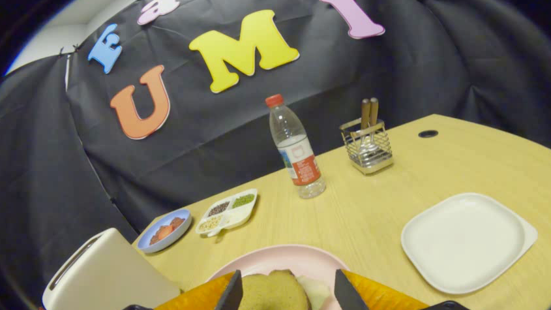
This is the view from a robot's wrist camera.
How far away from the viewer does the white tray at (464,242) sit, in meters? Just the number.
0.139
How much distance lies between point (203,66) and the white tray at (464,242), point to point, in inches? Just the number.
36.8
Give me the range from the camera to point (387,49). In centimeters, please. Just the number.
66.8
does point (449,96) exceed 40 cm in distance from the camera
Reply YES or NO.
YES
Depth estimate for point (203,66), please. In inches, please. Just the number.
29.0
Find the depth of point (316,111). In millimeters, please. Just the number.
758
